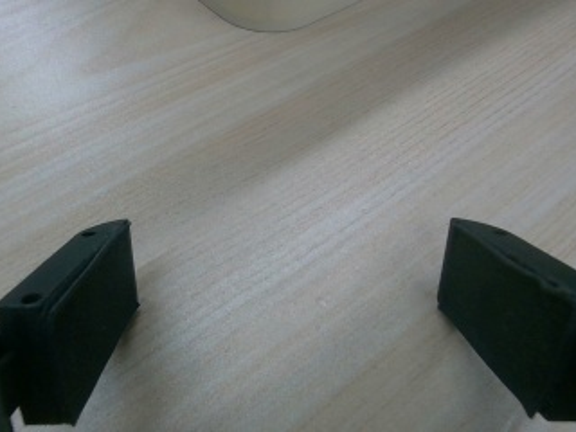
**Question:** what depth is the surface at column 465, row 242 at
A: 6 cm
B: 8 cm
C: 4 cm
D: 2 cm
**Answer:** B

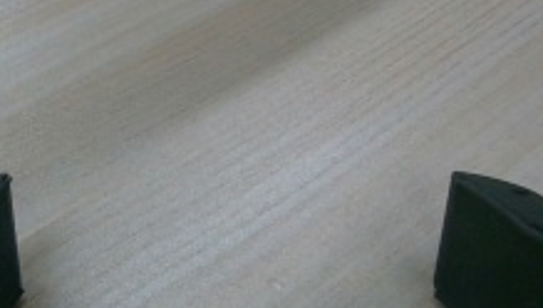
**Question:** what depth is the surface at column 246, row 147 at
A: 12 cm
B: 45 cm
C: 23 cm
D: 86 cm
**Answer:** A

